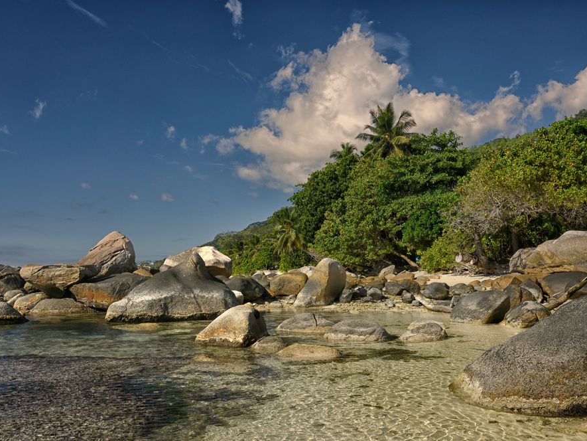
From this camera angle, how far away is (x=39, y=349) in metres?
10.4

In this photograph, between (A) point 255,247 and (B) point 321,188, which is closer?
(B) point 321,188

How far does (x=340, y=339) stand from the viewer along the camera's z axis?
10.5 metres

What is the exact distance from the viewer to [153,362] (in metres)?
8.64

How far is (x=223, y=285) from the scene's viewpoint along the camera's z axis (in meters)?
16.1

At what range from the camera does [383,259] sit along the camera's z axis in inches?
1323

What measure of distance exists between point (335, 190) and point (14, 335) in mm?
30253

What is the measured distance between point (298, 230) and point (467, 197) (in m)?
23.2

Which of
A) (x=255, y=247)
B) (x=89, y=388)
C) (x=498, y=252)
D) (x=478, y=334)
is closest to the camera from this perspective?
(x=89, y=388)

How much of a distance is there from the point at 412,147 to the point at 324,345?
33107mm

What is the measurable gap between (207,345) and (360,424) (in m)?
5.94

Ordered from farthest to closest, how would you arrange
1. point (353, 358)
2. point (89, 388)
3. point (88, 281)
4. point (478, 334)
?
point (88, 281) > point (478, 334) > point (353, 358) > point (89, 388)

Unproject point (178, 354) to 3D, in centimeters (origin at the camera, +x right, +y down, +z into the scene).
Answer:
(-235, 274, 935)

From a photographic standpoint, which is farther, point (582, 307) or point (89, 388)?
point (89, 388)

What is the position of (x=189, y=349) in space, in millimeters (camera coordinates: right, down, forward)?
(-2250, 2794, 9855)

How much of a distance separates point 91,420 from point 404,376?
443 centimetres

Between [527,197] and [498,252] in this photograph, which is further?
[498,252]

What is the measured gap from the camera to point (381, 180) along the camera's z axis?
31.5 metres

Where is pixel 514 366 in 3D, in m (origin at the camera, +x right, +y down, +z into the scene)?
(2.66, 1.75, 5.35)

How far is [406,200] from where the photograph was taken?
29.2 m

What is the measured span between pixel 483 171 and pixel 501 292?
10497mm

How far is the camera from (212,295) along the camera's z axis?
15.4 metres

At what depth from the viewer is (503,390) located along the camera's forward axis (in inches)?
208
